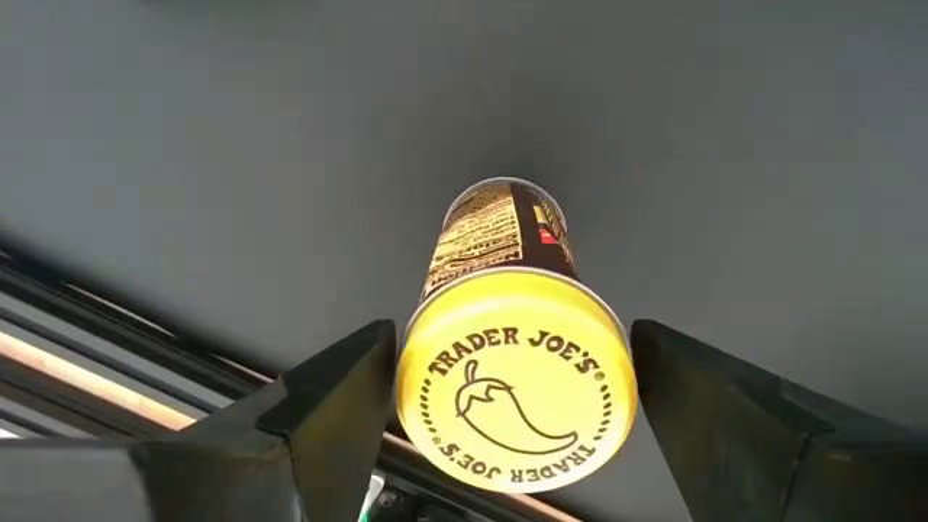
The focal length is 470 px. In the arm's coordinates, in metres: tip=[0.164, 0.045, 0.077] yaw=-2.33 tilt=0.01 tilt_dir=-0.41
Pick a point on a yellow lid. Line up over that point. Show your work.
Yellow lid: at (516, 390)
Going straight down, the gripper lands at: (511, 347)
Error right in the picture ≈ -0.001 m
Error up in the picture ≈ 0.004 m
Picture right, in the arm's axes = (cos(yaw), sin(yaw)) = (cos(-2.33), sin(-2.33)) = (-0.688, -0.725)
Picture up, in the arm's axes = (-sin(yaw), cos(yaw)) = (0.725, -0.688)
Move = error right × picture right + error up × picture up = -0.001 × (-0.688, -0.725) + 0.004 × (0.725, -0.688) = (0.004, -0.002) m
Goal = tip + move = (0.164, 0.045) + (0.004, -0.002) = (0.168, 0.043) m
Length of the move = √(0.004² + (-0.002)²) = 0.004 m
Lined up before the move (within 0.02 m)? 0.004 < 0.02, so yes
